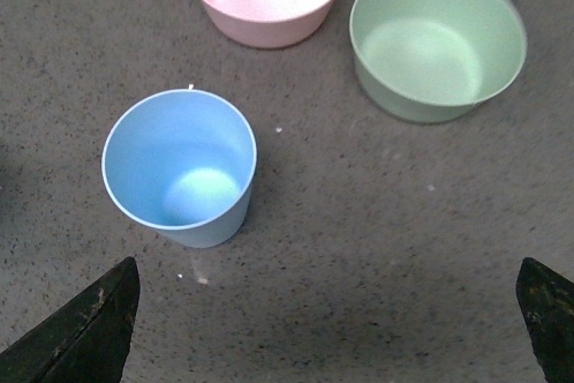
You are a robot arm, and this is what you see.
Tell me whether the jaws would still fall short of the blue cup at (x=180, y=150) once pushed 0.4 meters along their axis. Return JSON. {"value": false}
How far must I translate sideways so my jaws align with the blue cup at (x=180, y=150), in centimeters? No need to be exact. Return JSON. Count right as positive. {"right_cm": -7}
